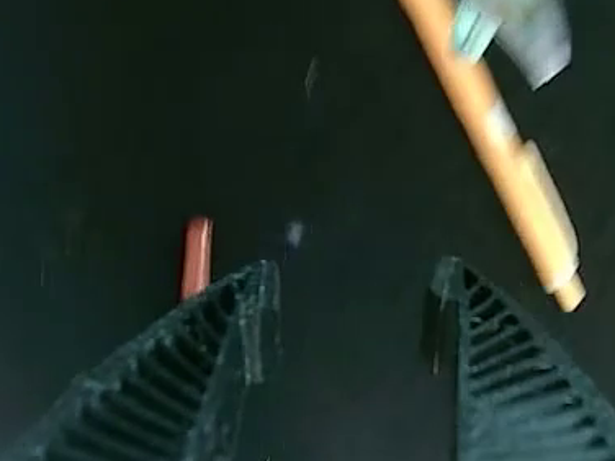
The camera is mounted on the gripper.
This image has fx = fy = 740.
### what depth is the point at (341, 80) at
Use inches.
around 10.7 in

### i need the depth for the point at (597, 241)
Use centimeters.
around 27.9 cm

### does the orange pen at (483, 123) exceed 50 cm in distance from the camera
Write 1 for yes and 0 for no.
0

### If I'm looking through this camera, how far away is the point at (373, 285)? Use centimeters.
around 28.1 cm

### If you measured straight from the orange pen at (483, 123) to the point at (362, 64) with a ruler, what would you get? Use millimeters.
around 51 mm

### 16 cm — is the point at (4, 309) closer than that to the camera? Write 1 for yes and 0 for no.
0

